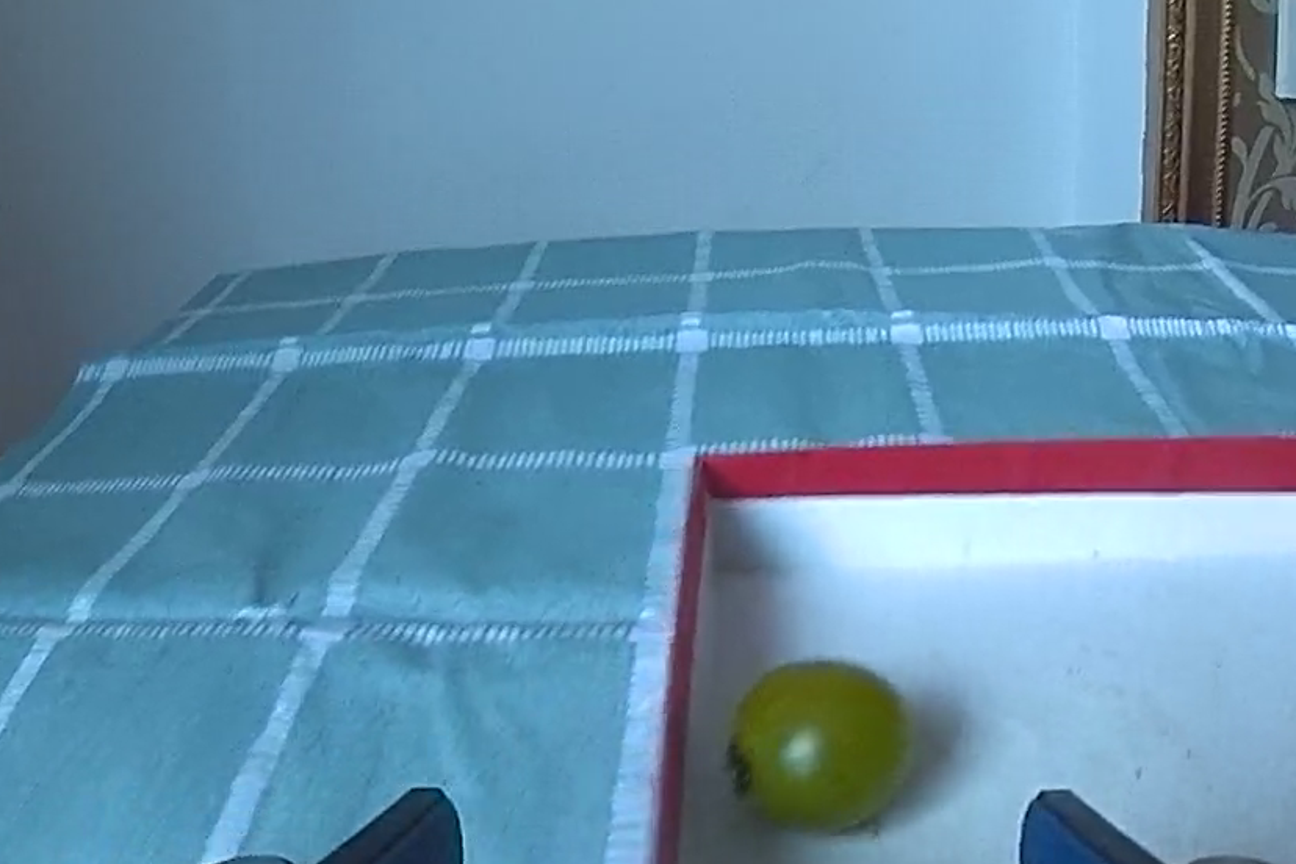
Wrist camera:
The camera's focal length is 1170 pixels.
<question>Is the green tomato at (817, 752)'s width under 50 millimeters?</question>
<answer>yes</answer>
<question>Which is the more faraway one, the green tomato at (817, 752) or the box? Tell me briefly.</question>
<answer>The box, I'd say.</answer>
